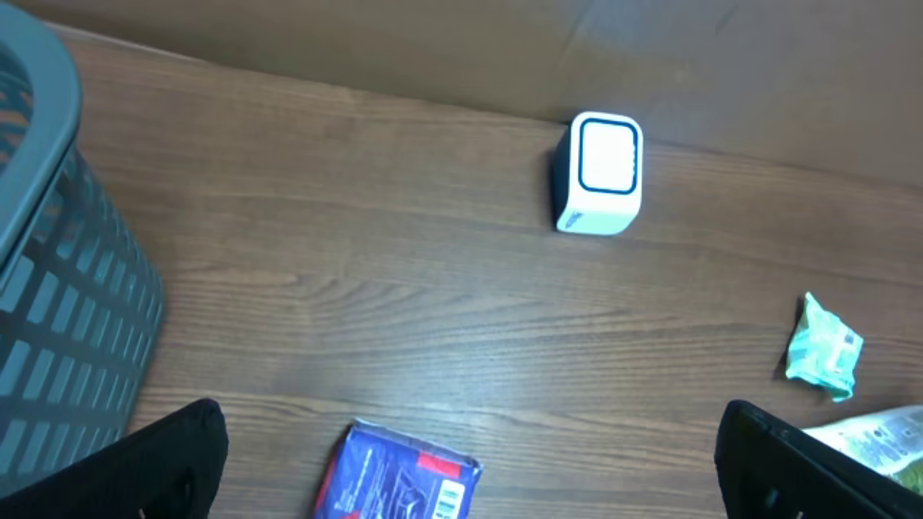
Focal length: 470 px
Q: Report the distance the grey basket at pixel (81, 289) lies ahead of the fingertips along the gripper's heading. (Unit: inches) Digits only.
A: 7.0
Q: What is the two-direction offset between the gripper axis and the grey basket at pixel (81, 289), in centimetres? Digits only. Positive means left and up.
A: (23.6, -6.9)
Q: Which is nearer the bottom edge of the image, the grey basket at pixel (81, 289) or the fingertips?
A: the fingertips
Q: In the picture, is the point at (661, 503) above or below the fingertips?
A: below
